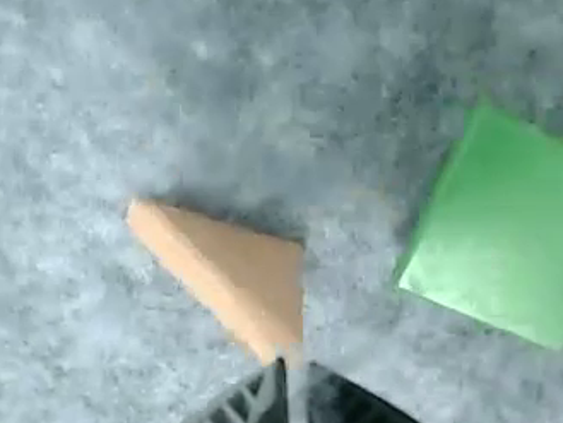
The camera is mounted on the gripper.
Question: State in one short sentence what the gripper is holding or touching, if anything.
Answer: The gripper's tips appear to be at the corner of a tan triangular block.

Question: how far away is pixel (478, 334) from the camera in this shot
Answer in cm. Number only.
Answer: 16

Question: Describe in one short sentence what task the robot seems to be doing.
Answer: The gripper seems to be picking up or moving a small block on a grey surface.

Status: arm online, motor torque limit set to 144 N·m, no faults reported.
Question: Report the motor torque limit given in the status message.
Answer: 144 N·m

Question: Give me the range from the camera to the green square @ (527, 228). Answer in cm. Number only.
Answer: 14

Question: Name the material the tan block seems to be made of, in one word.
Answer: Wood

